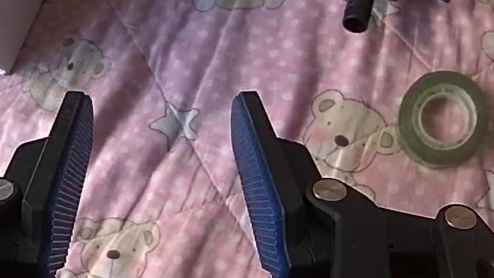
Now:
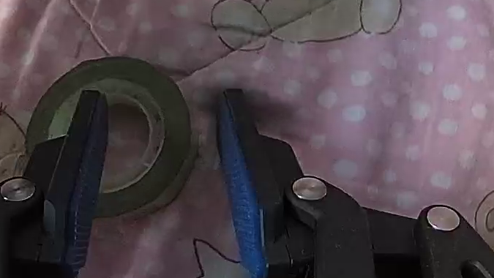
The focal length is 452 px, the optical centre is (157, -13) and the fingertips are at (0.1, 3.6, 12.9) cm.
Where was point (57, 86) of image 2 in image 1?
[411, 89]
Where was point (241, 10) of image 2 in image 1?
out of view
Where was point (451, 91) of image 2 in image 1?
out of view
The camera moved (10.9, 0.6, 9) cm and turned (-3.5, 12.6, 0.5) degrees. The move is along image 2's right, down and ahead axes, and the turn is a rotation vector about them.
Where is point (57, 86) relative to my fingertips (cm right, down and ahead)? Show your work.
In image 1: (411, 89)
Lens distortion: too large to triangulate
Depth ~ 12.4 cm
Right of the camera = (x - centre x) * depth / focal length = (57 - 157) * 12.4 / 452 = -2.7 cm
Down from the camera = (y - centre y) * depth / focal length = (86 - (-13)) * 12.4 / 452 = 2.7 cm
From the fingertips = (right, down, depth) - fingertips = (-2.7, 2.7, 12.4) - (0.1, 3.6, 12.9) = (-2.8, -0.9, -0.5) cm
Between the fingers? maybe
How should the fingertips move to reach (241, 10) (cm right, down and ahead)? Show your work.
In image 1: out of view, so can't triangulate
Depth ~ 13.7 cm
Right of the camera = (x - centre x) * depth / focal length = (241 - 157) * 13.7 / 452 = 2.5 cm
Down from the camera = (y - centre y) * depth / focal length = (10 - (-13)) * 13.7 / 452 = 0.7 cm
From the fingertips = (right, down, depth) - fingertips = (2.5, 0.7, 13.7) - (0.1, 3.6, 12.9) = (2.4, -2.9, 0.8) cm
Between the fingers? no
